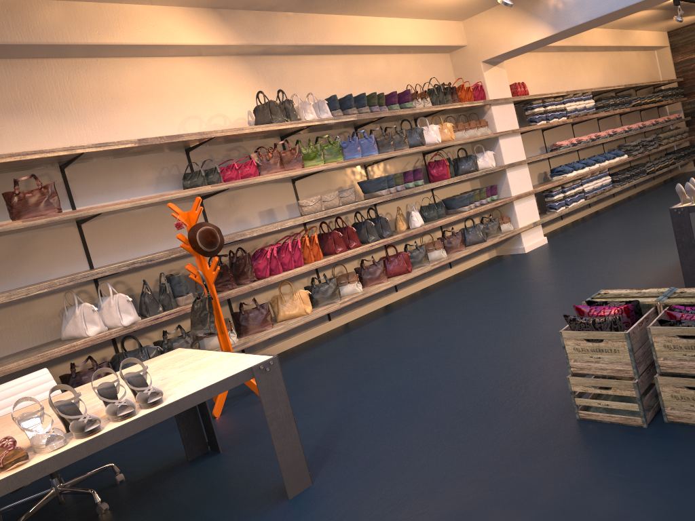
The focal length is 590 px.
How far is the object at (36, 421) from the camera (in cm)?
251.0
